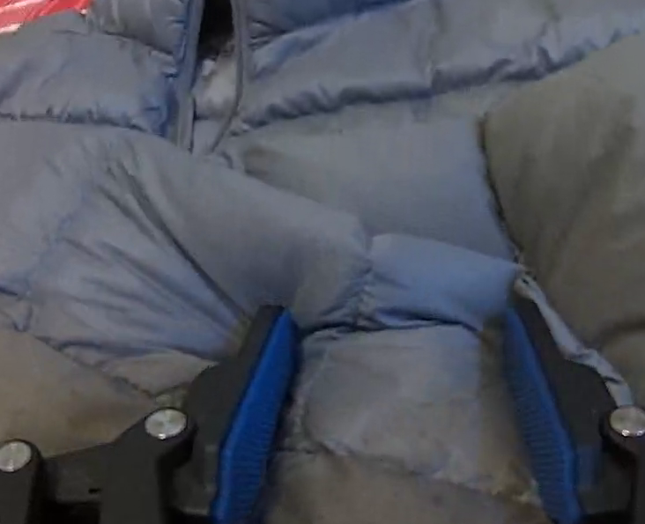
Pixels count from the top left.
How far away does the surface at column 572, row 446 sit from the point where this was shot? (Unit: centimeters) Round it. Around 7 cm
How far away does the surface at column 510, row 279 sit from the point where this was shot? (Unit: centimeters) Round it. Around 12 cm
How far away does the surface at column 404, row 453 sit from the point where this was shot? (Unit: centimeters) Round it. Around 10 cm
